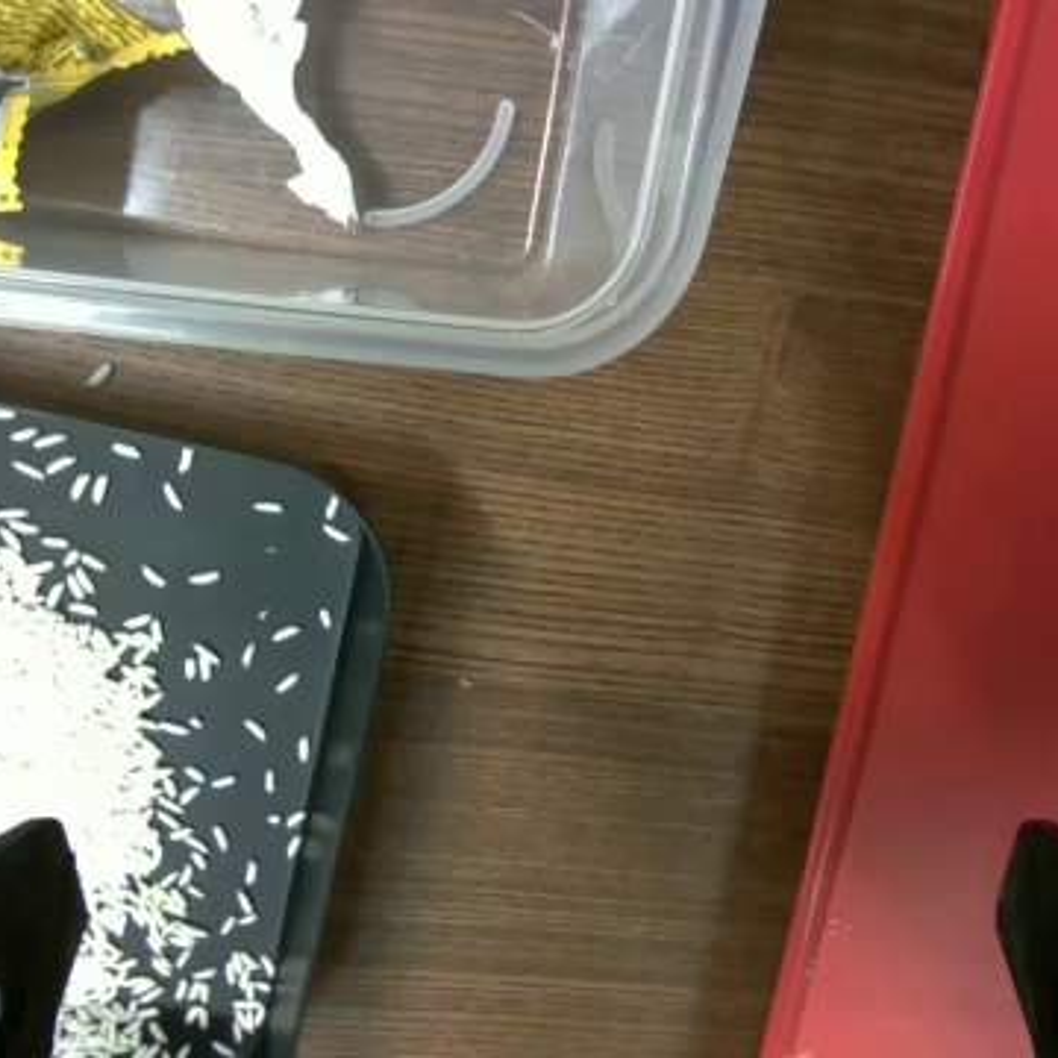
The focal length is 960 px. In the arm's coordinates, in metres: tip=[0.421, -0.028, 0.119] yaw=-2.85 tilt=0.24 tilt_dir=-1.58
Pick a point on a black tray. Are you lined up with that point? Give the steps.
Black tray: at (295, 559)
Going straight down, the gripper lands at: (504, 550)
Offset right in the picture ≈ -0.046 m
Offset up in the picture ≈ -0.001 m
Picture right, in the arm's axes = (cos(yaw), sin(yaw)) = (cos(-2.85), sin(-2.85)) = (-0.958, -0.287)
Picture up, in the arm's axes = (-sin(yaw), cos(yaw)) = (0.287, -0.958)
Move = offset right × picture right + offset up × picture up = -0.046 × (-0.958, -0.287) + (-0.001) × (0.287, -0.958) = (0.044, 0.014) m
Target = tip + move = (0.421, -0.028) + (0.044, 0.014) = (0.465, -0.014) m
Distance to move = √(0.044² + 0.014²) = 0.046 m
Lined up (within 0.02 m)? 0.046 ≥ 0.02, so no
